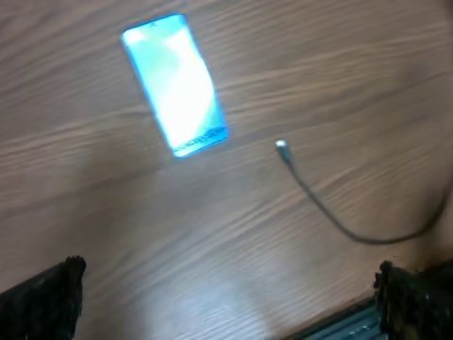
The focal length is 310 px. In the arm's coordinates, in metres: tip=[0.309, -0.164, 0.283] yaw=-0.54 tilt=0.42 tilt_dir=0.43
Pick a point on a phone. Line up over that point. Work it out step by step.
Phone: at (161, 48)
Where the gripper would land: (175, 172)
Gap right in the image ≈ -0.015 m
Gap up in the image ≈ 0.144 m
Image right, in the arm's axes = (cos(yaw), sin(yaw)) = (cos(-0.54), sin(-0.54)) = (0.858, -0.514)
Image up, in the arm's axes = (-sin(yaw), cos(yaw)) = (0.514, 0.858)
Move = gap right * image right + gap up * image up = -0.015 * (0.858, -0.514) + 0.144 * (0.514, 0.858) = (0.061, 0.131) m
Target = tip + move = (0.309, -0.164) + (0.061, 0.131) = (0.370, -0.033) m
Distance to move = sqrt(0.061^2 + 0.131^2) = 0.145 m
Lined up before moving (within 0.02 m)? 0.145 >= 0.02, so no
